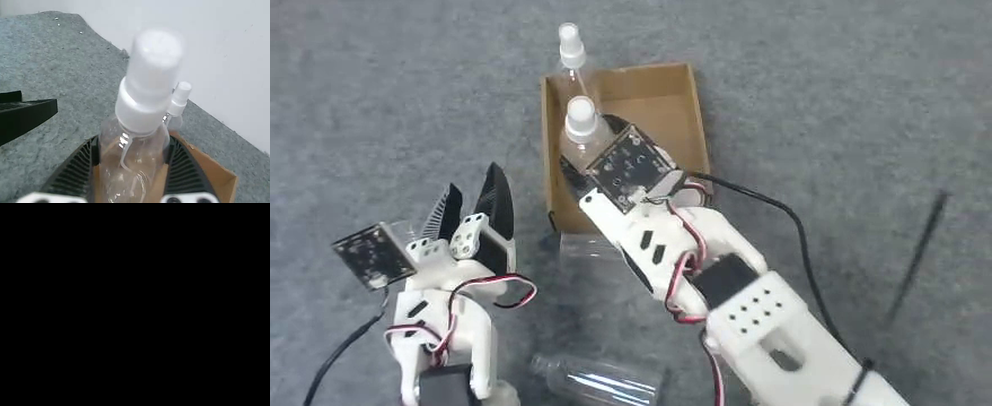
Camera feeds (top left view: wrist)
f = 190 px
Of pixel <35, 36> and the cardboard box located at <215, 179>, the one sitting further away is pixel <35, 36>.
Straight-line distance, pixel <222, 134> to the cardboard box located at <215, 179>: 6 inches.
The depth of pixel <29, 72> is 15 inches.
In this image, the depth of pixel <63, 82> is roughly 16 inches.
